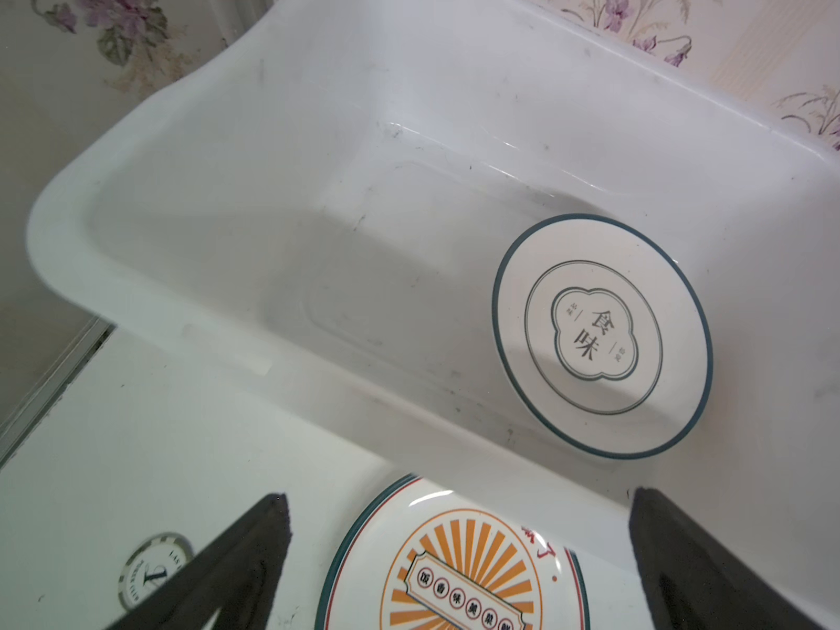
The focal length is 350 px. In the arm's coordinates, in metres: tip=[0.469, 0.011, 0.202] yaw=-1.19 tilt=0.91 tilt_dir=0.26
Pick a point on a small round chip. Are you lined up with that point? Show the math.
Small round chip: at (154, 567)
Spot straight below the gripper: (422, 496)
Error right in the picture ~ -0.171 m
Error up in the picture ~ -0.036 m
Picture right, in the arm's axes = (cos(yaw), sin(yaw)) = (cos(-1.19), sin(-1.19)) = (0.372, -0.928)
Picture up, in the arm's axes = (-sin(yaw), cos(yaw)) = (0.928, 0.372)
Move = error right * picture right + error up * picture up = -0.171 * (0.372, -0.928) + (-0.036) * (0.928, 0.372) = (-0.097, 0.145) m
Target = tip + move = (0.469, 0.011) + (-0.097, 0.145) = (0.372, 0.156) m
Distance to move = sqrt((-0.097)**2 + 0.145**2) = 0.174 m
Lined up (within 0.02 m)? 0.174 >= 0.02, so no
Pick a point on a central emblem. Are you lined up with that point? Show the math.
Central emblem: at (601, 335)
Spot straight below the gripper: (422, 496)
Error right in the picture ~ 0.133 m
Error up in the picture ~ 0.105 m
Picture right, in the arm's axes = (cos(yaw), sin(yaw)) = (cos(-1.19), sin(-1.19)) = (0.372, -0.928)
Picture up, in the arm's axes = (-sin(yaw), cos(yaw)) = (0.928, 0.372)
Move = error right * picture right + error up * picture up = 0.133 * (0.372, -0.928) + 0.105 * (0.928, 0.372) = (0.147, -0.084) m
Target = tip + move = (0.469, 0.011) + (0.147, -0.084) = (0.616, -0.073) m
Distance to move = sqrt(0.147**2 + (-0.084)**2) = 0.169 m
Lined up (within 0.02 m)? 0.169 >= 0.02, so no
